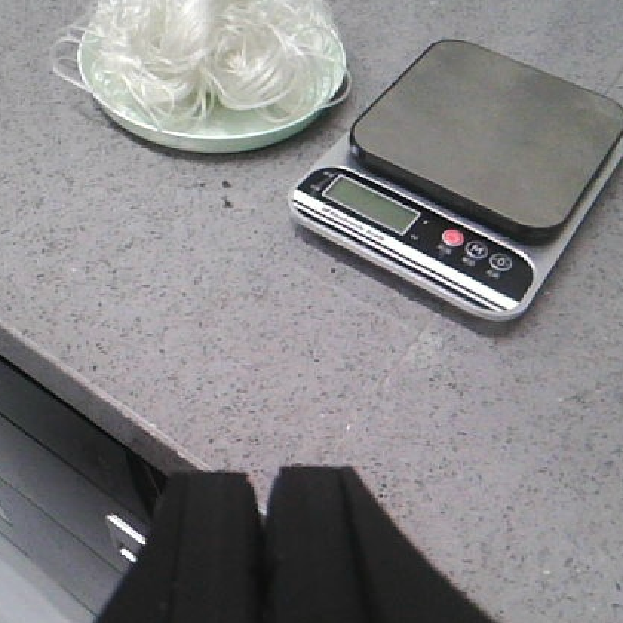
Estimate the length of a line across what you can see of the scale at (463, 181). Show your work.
Actual size ≈ 14.1 cm
Edge pixels: (363, 114), (578, 226)
Apparent size = √((578 − 363)² + (226 − 114)²) = 242 px
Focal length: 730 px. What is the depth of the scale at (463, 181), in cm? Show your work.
Depth = focal length × actual size / apparent size = 730 × 14.1 / 242 = 42.5 cm
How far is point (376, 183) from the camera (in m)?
0.43
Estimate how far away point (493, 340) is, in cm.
39.6
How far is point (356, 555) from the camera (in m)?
0.09
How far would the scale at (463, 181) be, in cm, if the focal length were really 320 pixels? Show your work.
Depth = focal length × actual size / apparent size = 320 × 14.1 / 242 = 18.6 cm
